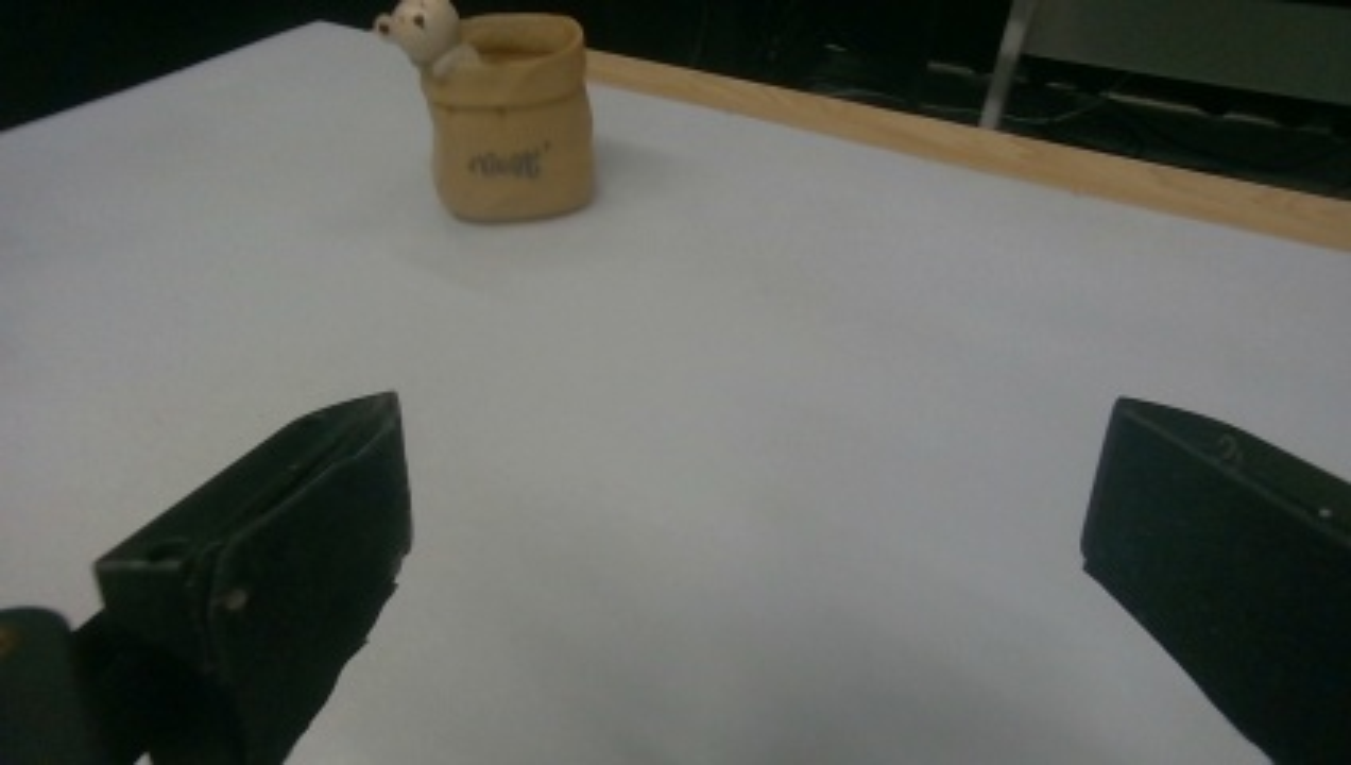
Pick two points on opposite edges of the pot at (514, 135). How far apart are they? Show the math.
Actual size ≈ 6.9 cm
Edges: (435, 124), (587, 110)
Size in pixels = √((587 − 435)² + (124 − 110)²) = 153 px
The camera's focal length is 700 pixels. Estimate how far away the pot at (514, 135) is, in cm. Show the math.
Distance = focal length × actual size ÷ size in pixels = 700 × 6.9 ÷ 153 = 31.6 cm
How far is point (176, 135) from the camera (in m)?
0.437
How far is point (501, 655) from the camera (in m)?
0.187
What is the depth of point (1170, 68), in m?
1.402
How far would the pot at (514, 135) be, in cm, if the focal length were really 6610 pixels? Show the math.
Distance = focal length × actual size ÷ size in pixels = 6610 × 6.9 ÷ 153 = 298.1 cm
